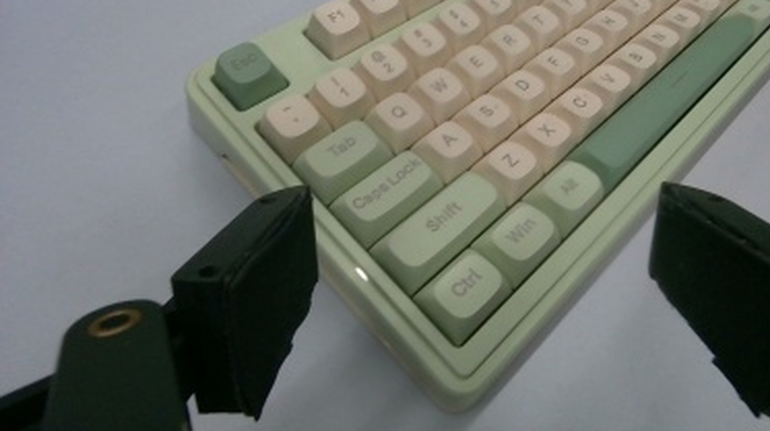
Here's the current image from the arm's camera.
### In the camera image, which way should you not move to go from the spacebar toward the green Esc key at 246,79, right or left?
Right.

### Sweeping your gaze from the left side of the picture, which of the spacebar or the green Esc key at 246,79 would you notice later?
The spacebar.

